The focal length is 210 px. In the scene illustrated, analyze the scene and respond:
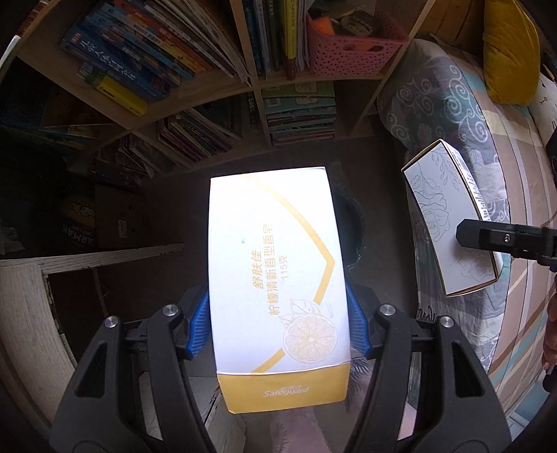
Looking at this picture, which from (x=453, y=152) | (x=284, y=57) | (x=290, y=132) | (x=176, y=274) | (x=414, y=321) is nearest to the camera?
(x=414, y=321)

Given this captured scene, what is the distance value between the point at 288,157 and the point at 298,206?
26.52 inches

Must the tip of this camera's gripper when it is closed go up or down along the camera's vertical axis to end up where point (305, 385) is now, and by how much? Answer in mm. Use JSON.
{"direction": "down", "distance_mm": 34}

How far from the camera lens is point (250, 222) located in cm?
9.4

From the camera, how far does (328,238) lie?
9.1cm

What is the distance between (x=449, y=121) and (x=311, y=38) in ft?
1.063

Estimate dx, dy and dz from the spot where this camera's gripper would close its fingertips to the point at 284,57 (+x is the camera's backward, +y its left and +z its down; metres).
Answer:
(-0.182, -0.009, -0.329)

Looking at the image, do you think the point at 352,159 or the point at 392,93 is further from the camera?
the point at 352,159

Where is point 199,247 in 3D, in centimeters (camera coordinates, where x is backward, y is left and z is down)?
(-72.2, 28.4, 10.5)

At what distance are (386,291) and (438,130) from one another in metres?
0.585

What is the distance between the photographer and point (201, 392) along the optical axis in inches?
22.71

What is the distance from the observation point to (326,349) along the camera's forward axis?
0.072m

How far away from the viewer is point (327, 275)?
8.5cm

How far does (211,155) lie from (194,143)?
4.71 inches

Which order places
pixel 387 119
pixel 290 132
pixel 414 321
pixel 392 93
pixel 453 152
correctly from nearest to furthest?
1. pixel 414 321
2. pixel 453 152
3. pixel 392 93
4. pixel 387 119
5. pixel 290 132

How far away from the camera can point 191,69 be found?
0.347m

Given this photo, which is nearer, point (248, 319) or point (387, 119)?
point (248, 319)

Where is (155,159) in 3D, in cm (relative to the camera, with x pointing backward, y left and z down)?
(-60.5, 41.1, -19.5)

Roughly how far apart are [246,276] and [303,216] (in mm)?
36

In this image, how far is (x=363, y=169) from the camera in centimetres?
72.9

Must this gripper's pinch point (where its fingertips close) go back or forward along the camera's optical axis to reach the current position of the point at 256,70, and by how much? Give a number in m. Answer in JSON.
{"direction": "forward", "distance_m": 0.205}

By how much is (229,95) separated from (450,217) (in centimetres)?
42.1

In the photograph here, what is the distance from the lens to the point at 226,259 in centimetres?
8.9

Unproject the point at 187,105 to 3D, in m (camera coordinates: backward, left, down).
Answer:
(-0.370, 0.189, -0.231)

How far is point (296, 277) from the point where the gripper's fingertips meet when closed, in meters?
0.048

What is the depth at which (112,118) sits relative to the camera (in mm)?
302

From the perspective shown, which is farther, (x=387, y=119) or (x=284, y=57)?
(x=387, y=119)
